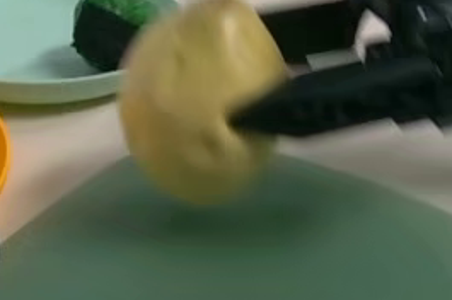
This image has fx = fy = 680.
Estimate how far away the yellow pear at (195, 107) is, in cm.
27.0
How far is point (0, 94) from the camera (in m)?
0.384
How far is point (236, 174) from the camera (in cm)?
26.5
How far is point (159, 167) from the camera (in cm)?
27.2
